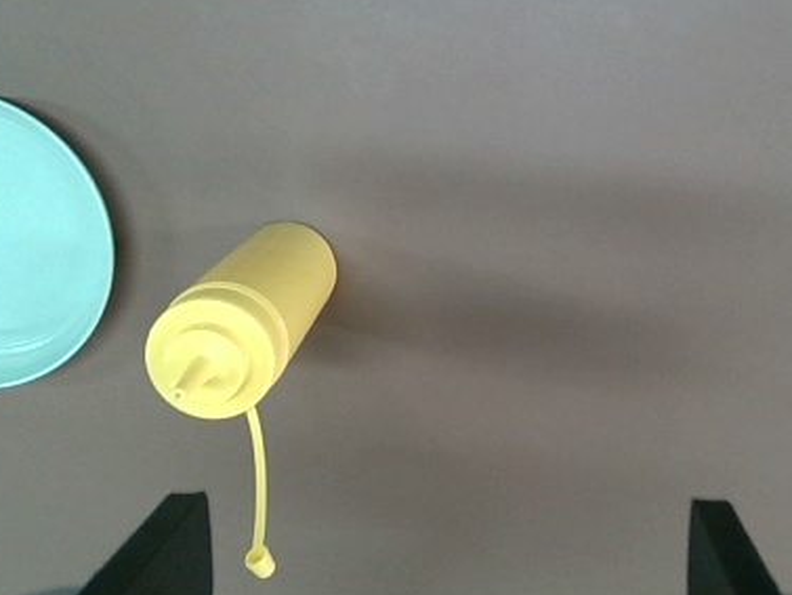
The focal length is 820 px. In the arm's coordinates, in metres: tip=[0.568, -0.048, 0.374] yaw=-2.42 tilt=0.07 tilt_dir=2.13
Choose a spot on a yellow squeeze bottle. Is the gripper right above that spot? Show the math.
Yellow squeeze bottle: pixel (223, 341)
Going straight down, the gripper lands at: (495, 206)
Error right in the picture: about -0.124 m
Error up in the picture: about -0.035 m
Picture right, in the arm's axes = (cos(yaw), sin(yaw)) = (cos(-2.42), sin(-2.42)) = (-0.751, -0.661)
Picture up, in the arm's axes = (-sin(yaw), cos(yaw)) = (0.661, -0.751)
Move = error right * picture right + error up * picture up = -0.124 * (-0.751, -0.661) + (-0.035) * (0.661, -0.751) = (0.070, 0.108) m
Target = tip + move = (0.568, -0.048) + (0.070, 0.108) = (0.638, 0.060) m
Distance to move = sqrt(0.070^2 + 0.108^2) = 0.129 m
Lined up (within 0.02 m)? 0.129 >= 0.02, so no
